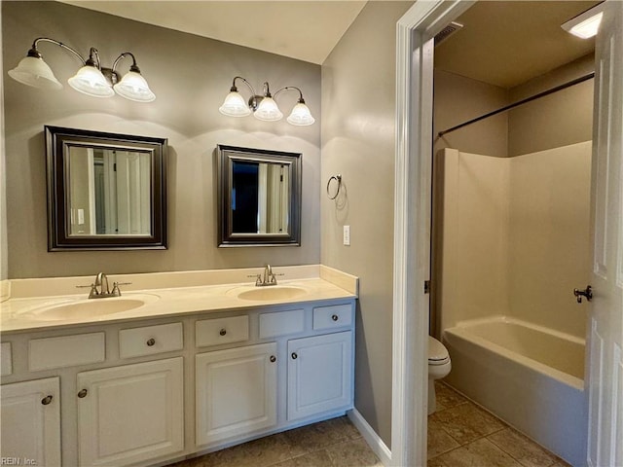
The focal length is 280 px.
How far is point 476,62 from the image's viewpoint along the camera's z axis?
2.12 m

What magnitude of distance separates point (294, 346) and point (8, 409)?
3.94ft

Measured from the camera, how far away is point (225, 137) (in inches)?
72.8

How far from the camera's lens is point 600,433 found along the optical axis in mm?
1033

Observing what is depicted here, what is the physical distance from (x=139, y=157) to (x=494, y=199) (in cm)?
278

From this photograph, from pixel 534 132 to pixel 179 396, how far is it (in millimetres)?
3212

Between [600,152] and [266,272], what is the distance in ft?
5.72

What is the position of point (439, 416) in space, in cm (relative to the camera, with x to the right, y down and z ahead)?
(83, 118, 178)

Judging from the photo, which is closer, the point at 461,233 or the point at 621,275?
the point at 621,275

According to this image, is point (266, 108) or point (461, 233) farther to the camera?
point (461, 233)

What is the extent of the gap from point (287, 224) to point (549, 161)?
7.04 feet

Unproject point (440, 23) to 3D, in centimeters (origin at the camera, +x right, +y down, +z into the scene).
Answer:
(52, -84, 111)

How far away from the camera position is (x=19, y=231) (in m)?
1.47

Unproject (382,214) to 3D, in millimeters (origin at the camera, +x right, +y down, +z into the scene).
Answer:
(360, -97, 1403)

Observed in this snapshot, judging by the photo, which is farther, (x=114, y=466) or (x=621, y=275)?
(x=114, y=466)

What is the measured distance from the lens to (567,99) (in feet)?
7.07

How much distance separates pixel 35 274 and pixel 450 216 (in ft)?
8.97

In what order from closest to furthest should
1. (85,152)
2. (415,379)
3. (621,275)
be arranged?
1. (621,275)
2. (415,379)
3. (85,152)

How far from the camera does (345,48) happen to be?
174 cm

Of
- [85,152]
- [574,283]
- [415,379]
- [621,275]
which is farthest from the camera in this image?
[574,283]

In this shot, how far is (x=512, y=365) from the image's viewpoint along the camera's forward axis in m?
1.69

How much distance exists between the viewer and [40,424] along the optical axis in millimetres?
1140

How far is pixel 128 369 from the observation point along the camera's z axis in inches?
49.3
